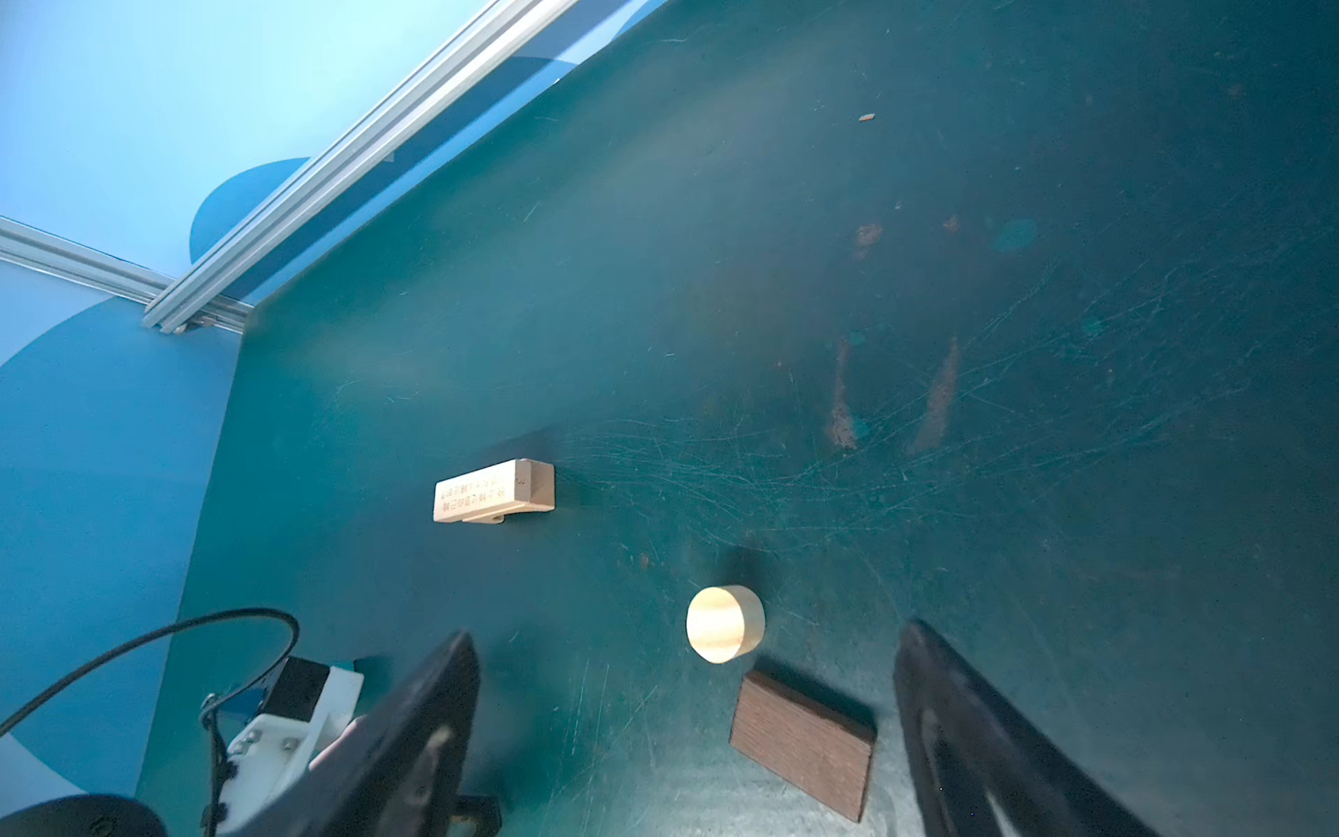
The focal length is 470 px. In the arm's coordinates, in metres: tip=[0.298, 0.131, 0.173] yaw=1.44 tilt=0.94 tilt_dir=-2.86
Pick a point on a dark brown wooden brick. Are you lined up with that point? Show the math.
Dark brown wooden brick: at (806, 742)
Spot straight below the gripper: (832, 606)
Gap right in the picture: about -0.016 m
Gap up in the picture: about -0.050 m
Picture right, in the arm's axes = (cos(yaw), sin(yaw)) = (cos(1.44), sin(1.44)) = (0.130, 0.991)
Picture up, in the arm's axes = (-sin(yaw), cos(yaw)) = (-0.991, 0.130)
Move = gap right * picture right + gap up * picture up = -0.016 * (0.130, 0.991) + (-0.050) * (-0.991, 0.130) = (0.047, -0.022) m
Goal = tip + move = (0.298, 0.131) + (0.047, -0.022) = (0.345, 0.109) m
Distance to move = sqrt(0.047^2 + (-0.022)^2) = 0.052 m
Lined up (within 0.02 m)? 0.052 >= 0.02, so no
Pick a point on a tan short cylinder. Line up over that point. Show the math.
Tan short cylinder: at (727, 623)
Spot straight below the gripper: (832, 606)
Gap right in the picture: about -0.043 m
Gap up in the picture: about -0.006 m
Picture right, in the arm's axes = (cos(yaw), sin(yaw)) = (cos(1.44), sin(1.44)) = (0.130, 0.991)
Picture up, in the arm's axes = (-sin(yaw), cos(yaw)) = (-0.991, 0.130)
Move = gap right * picture right + gap up * picture up = -0.043 * (0.130, 0.991) + (-0.006) * (-0.991, 0.130) = (0.000, -0.043) m
Goal = tip + move = (0.298, 0.131) + (0.000, -0.043) = (0.298, 0.088) m
Distance to move = sqrt(0.000^2 + (-0.043)^2) = 0.043 m
Lined up before the move (within 0.02 m)? 0.043 >= 0.02, so no
